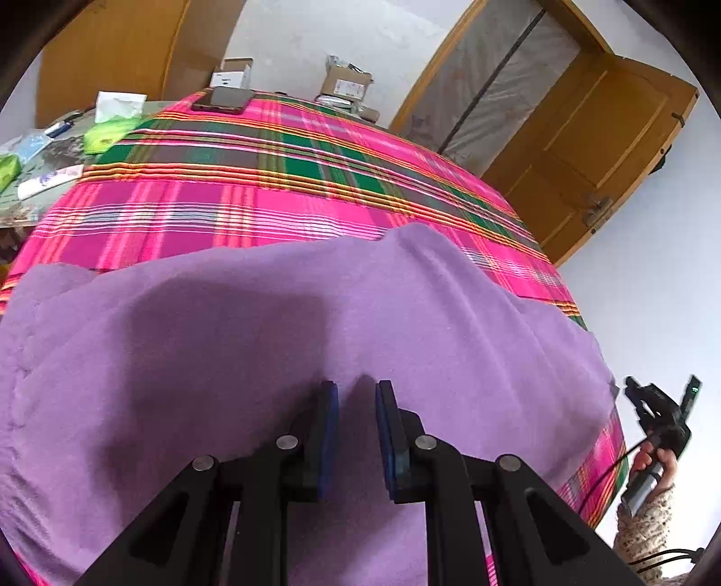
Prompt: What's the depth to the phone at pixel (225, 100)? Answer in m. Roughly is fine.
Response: Depth: 0.28 metres.

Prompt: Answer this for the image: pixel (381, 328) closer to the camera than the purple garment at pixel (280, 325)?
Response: no

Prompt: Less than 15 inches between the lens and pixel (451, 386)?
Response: yes

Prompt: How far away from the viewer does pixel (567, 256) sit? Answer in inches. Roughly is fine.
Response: Somewhere near 39 inches.

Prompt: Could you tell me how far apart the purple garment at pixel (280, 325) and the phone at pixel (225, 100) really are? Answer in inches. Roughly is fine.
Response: About 15 inches.

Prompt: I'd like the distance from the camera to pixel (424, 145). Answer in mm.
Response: It's about 1574 millimetres away.

